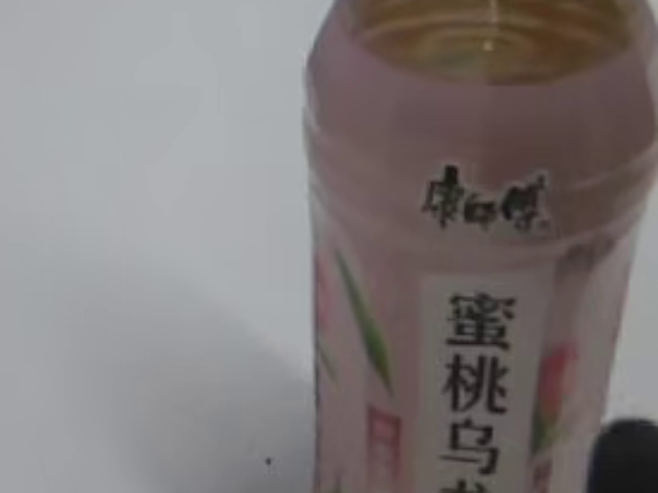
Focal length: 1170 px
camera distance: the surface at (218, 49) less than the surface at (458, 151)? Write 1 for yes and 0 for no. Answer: 0
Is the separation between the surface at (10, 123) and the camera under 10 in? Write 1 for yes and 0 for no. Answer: 0
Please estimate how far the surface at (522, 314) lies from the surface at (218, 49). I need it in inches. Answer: It's about 13 in.
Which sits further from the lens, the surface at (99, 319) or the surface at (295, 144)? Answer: That's the surface at (295, 144).
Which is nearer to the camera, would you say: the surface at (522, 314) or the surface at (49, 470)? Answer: The surface at (522, 314), it seems.
